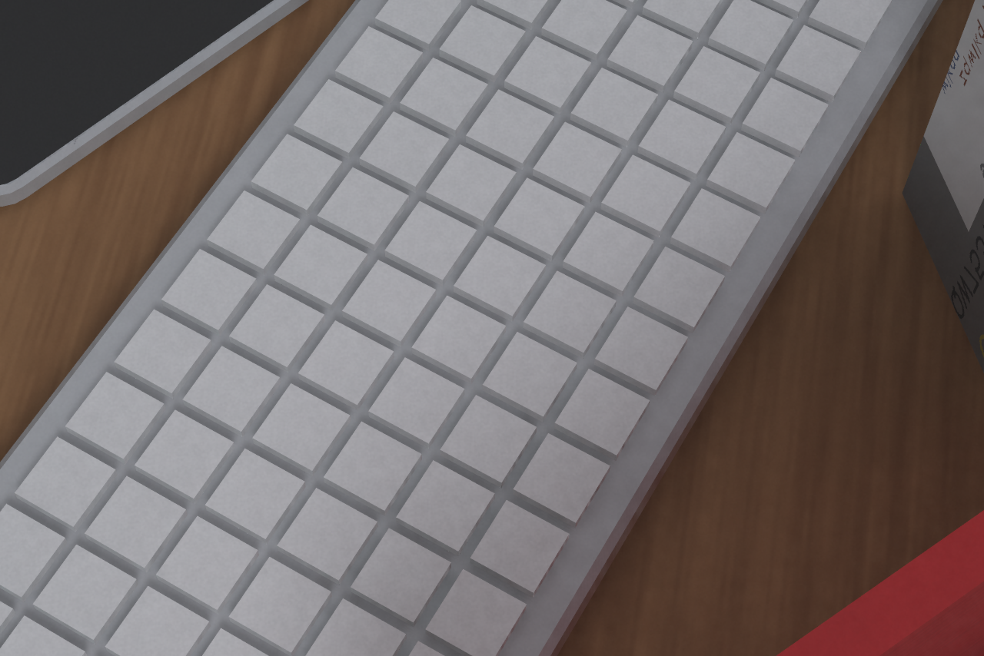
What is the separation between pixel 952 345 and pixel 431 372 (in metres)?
0.128

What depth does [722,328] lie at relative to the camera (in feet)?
1.502

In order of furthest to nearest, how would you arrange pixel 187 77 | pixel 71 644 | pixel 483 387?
pixel 187 77 > pixel 483 387 > pixel 71 644

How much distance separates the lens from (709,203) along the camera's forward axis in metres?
0.470

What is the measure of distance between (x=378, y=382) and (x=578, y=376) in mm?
46

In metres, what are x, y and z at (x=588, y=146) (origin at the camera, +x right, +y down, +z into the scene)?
(0.024, -0.045, 0.478)

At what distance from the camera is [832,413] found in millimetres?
463

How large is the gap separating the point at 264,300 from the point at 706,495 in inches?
4.45

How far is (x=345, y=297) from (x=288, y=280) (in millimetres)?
14

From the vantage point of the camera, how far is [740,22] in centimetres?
49.6

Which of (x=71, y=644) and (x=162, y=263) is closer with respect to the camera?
(x=71, y=644)

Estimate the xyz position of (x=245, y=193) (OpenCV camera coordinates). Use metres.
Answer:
(-0.059, -0.032, 0.470)

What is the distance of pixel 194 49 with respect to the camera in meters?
0.500

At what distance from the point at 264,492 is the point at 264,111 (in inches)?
4.53

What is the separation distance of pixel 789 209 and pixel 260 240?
12.8 cm

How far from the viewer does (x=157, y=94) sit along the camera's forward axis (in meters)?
0.496

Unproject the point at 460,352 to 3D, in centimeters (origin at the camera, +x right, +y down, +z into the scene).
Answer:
(-0.7, 0.6, 45.0)

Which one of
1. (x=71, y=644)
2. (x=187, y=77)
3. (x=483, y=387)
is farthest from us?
(x=187, y=77)

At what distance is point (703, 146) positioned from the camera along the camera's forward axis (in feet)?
1.569

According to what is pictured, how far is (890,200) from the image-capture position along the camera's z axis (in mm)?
492

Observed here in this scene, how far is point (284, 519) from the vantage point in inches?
17.06

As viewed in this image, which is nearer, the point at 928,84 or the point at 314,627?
the point at 314,627

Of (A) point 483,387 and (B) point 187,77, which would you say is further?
(B) point 187,77
